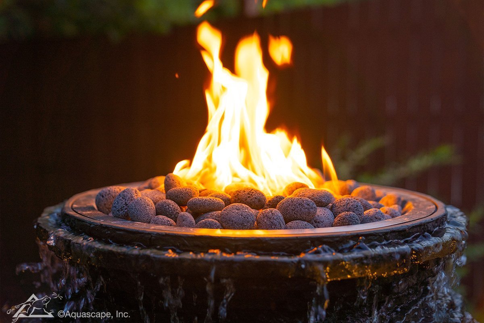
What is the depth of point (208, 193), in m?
1.17
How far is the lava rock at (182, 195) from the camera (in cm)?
114.8
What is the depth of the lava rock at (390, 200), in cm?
123.5
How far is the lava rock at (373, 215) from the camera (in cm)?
111.0
